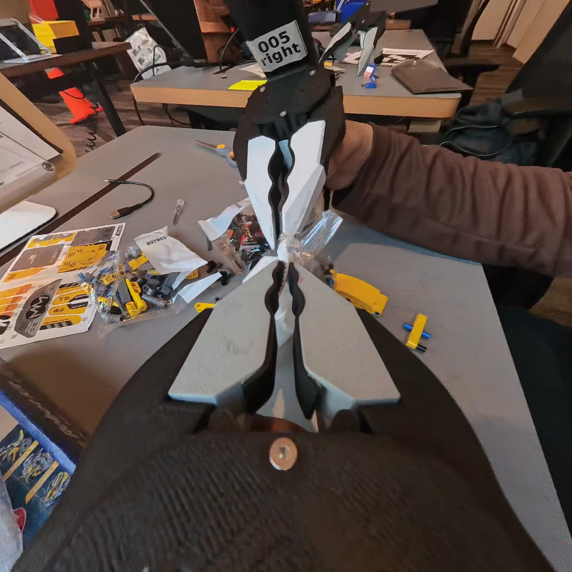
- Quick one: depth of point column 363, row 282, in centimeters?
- About 25.5 cm from the camera.
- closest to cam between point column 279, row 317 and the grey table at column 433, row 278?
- The nearer one is point column 279, row 317.
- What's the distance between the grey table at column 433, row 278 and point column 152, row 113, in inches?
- About 148.8 in.
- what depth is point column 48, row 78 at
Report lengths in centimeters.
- Point column 48, row 78 sits about 131.1 cm away.
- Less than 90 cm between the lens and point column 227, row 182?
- yes
